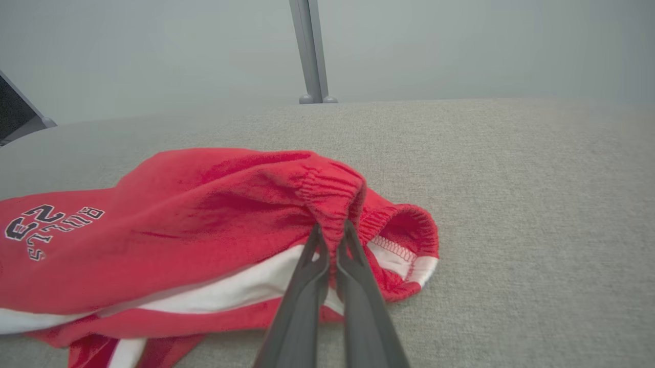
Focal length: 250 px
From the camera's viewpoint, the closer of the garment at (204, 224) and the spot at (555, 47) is the garment at (204, 224).
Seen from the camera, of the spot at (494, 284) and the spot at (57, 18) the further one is the spot at (57, 18).
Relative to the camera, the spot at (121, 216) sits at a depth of 15.1 cm.
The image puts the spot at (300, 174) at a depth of 11.2 cm.
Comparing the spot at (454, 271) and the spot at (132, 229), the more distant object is the spot at (454, 271).
